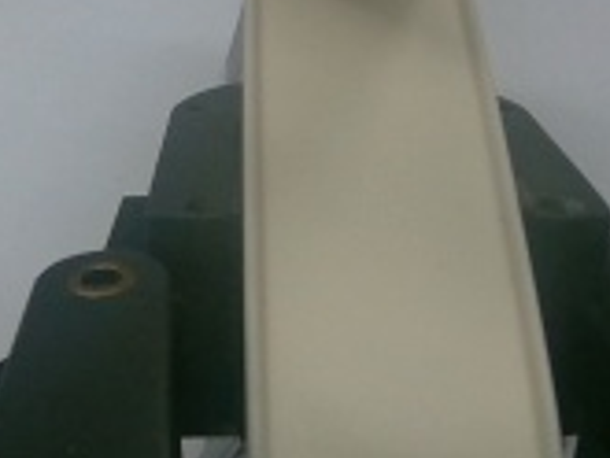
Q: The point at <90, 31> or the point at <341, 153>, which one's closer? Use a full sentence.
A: Of the point at <341, 153> and the point at <90, 31>, nearest the camera position is the point at <341, 153>.
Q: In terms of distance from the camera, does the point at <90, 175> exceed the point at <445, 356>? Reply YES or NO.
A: YES
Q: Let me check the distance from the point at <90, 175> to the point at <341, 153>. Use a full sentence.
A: The 3D distance between the point at <90, 175> and the point at <341, 153> comes to 12.2 cm.
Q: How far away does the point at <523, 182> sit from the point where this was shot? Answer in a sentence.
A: The distance from the camera to the point at <523, 182> comes out to 8.6 cm.
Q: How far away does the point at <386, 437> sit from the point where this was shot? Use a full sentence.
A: From the viewpoint of this photo, the point at <386, 437> is 6.8 cm away.
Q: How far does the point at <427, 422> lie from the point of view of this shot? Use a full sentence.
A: The camera sees the point at <427, 422> at a depth of 6.9 cm.
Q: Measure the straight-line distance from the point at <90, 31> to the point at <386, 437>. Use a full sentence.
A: The 3D distance between the point at <90, 31> and the point at <386, 437> comes to 17.8 cm.
